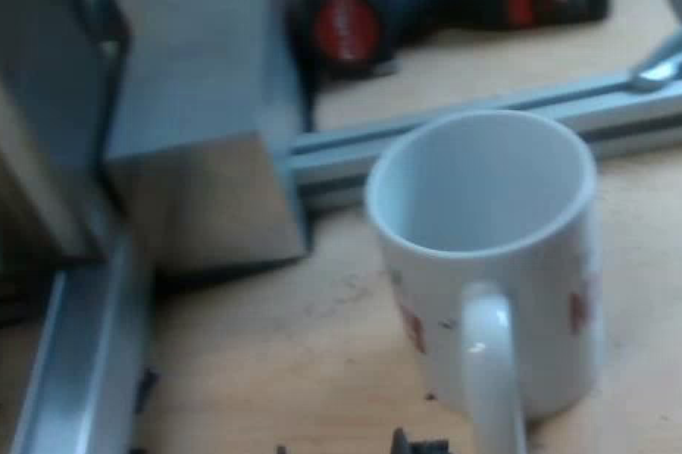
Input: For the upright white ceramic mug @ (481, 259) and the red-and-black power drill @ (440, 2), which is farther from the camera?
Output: That's the red-and-black power drill.
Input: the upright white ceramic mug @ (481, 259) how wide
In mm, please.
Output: I'd say 75 mm.
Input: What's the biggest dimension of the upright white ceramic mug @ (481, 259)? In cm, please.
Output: It's 12.3 cm long.
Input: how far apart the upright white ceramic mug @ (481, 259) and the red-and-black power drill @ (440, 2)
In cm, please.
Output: Approximately 30.8 cm.
